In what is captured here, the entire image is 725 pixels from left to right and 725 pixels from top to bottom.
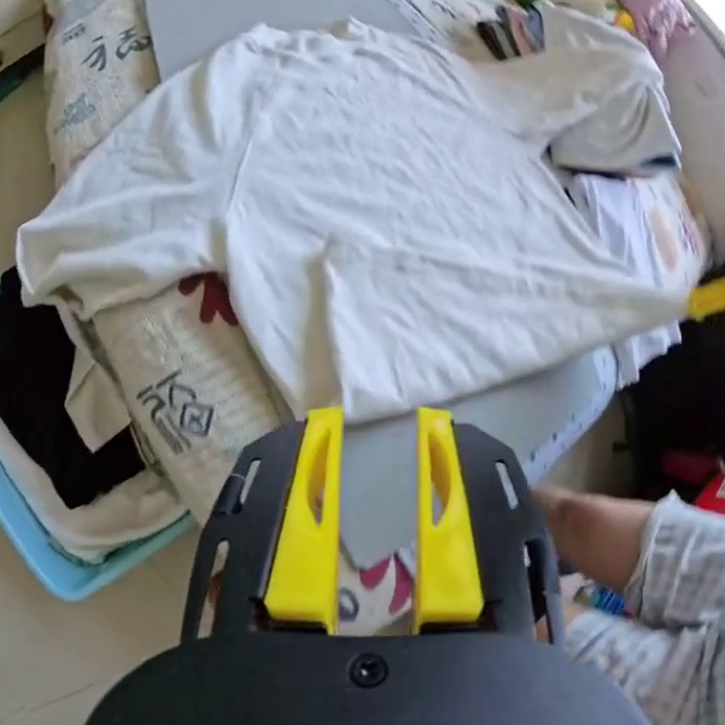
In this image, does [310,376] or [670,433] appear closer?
[310,376]

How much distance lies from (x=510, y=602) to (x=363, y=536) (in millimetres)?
261

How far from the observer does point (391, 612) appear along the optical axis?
292mm

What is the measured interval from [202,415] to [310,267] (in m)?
0.165

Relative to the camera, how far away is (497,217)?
0.394 meters

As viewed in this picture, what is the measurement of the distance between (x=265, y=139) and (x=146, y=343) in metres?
0.237

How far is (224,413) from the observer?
0.918ft

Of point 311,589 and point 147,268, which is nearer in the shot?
point 311,589

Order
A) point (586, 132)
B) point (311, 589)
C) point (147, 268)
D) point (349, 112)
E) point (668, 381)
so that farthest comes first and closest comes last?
point (668, 381)
point (586, 132)
point (349, 112)
point (147, 268)
point (311, 589)

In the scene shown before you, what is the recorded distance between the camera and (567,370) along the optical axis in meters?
0.404

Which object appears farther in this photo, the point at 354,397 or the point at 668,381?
the point at 668,381

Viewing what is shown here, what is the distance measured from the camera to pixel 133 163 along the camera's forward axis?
277mm

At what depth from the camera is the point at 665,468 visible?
0.932 m

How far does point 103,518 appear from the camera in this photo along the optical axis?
39.6 cm

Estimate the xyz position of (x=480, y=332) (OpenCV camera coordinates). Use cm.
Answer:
(12.9, -3.5, 35.9)

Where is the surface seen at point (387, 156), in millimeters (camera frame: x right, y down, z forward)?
(27, -239, 355)

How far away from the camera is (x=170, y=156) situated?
0.930ft

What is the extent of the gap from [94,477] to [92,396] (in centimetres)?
11.7

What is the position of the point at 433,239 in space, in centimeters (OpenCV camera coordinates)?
(7.6, -13.6, 35.6)

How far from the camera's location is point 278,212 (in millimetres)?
306

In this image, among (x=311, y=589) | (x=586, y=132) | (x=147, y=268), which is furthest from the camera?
(x=586, y=132)

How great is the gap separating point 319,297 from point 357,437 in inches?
5.22

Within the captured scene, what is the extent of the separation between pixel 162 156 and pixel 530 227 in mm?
451
